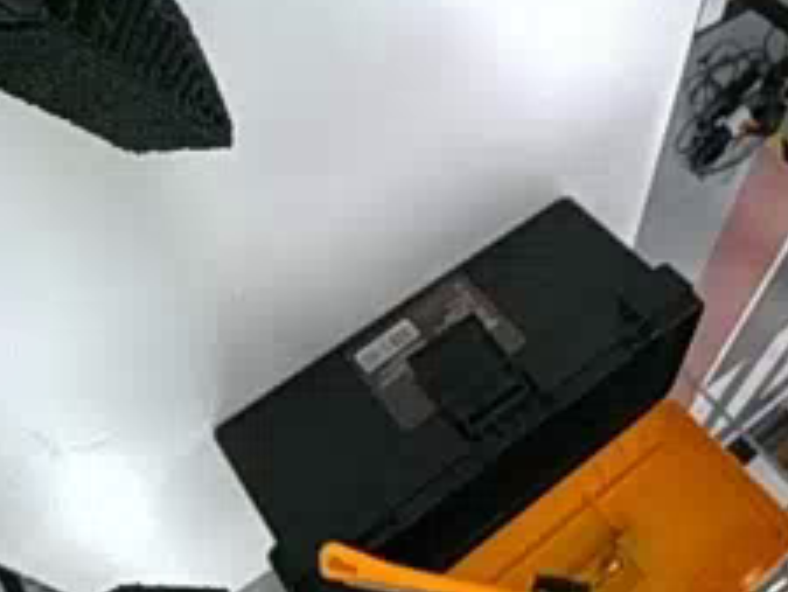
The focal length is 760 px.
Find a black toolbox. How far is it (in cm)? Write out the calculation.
Location: (436, 422)
Edges: (277, 534), (673, 270)
Size in the image = sqrt((673 - 277)^2 + (534 - 270)^2) = 476 px
Physical size: about 33.4 cm
Depth = focal length * physical size / size in the image = 760 * 33.4 / 476 = 53.3 cm
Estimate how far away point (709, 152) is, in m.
2.525
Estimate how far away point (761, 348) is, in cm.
575.6
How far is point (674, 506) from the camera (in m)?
0.702
